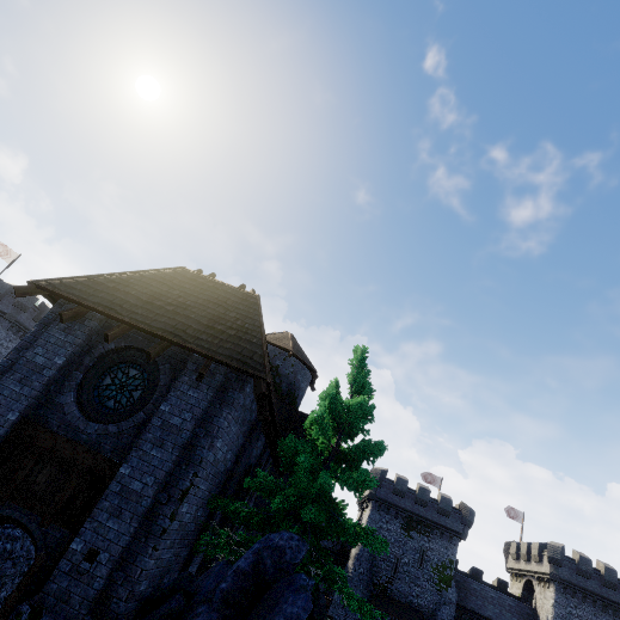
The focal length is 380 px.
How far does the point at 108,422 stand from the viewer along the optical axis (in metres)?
9.65

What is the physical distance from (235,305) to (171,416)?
13.4 feet

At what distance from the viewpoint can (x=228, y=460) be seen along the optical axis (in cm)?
1118

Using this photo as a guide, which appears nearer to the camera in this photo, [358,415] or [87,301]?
[87,301]

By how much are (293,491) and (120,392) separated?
205 inches

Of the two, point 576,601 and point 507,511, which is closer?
point 576,601

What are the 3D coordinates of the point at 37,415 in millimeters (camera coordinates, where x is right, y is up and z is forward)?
(-6507, -2515, 9616)

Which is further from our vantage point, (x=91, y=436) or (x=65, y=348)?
(x=65, y=348)

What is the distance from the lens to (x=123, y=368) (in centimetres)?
1055

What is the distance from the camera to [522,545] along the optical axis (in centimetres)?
4519

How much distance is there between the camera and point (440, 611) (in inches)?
1485

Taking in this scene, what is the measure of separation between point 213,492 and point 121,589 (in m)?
3.17

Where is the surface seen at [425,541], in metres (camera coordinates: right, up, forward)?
(12.31, -24.52, 40.74)

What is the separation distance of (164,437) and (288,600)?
13.9 feet

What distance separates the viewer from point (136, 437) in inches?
370

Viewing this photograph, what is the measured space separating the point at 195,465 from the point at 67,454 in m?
2.91

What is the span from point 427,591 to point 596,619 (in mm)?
16974

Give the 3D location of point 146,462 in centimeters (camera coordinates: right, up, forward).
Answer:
(-362, -340, 883)

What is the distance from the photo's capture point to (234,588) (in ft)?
26.4

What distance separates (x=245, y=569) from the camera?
827 centimetres

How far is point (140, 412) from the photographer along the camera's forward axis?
9646mm

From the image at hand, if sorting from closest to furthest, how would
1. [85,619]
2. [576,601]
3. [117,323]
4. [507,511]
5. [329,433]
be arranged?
[85,619]
[117,323]
[329,433]
[576,601]
[507,511]

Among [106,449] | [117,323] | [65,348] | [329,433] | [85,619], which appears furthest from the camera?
[329,433]
